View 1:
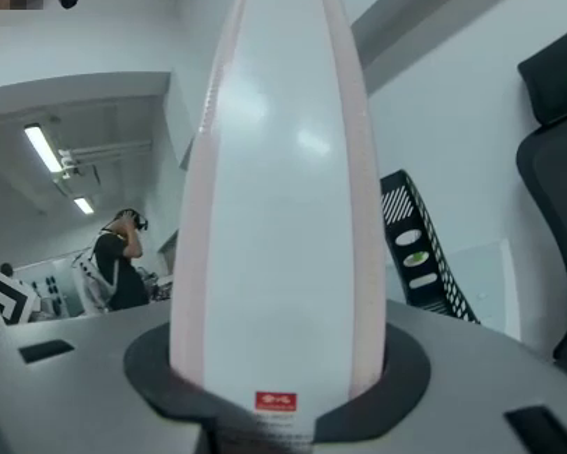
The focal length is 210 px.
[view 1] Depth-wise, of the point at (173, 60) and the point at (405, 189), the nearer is the point at (405, 189).
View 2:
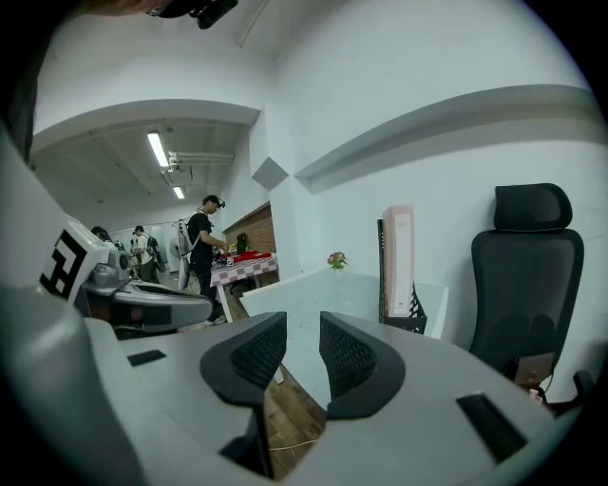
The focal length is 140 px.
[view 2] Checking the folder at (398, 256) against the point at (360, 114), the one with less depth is the folder at (398, 256).
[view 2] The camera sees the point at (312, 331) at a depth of 39.3 cm.
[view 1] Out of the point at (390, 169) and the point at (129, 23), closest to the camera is the point at (390, 169).
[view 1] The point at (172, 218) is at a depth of 277.8 cm.
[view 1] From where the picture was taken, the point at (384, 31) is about 45.1 cm away.
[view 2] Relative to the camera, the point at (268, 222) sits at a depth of 194.4 cm.
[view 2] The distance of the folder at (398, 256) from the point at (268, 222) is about 187.1 cm.
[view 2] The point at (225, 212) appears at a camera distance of 397.7 cm.
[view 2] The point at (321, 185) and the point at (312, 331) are 94.2 cm apart.
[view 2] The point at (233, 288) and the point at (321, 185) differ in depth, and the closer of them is the point at (321, 185).
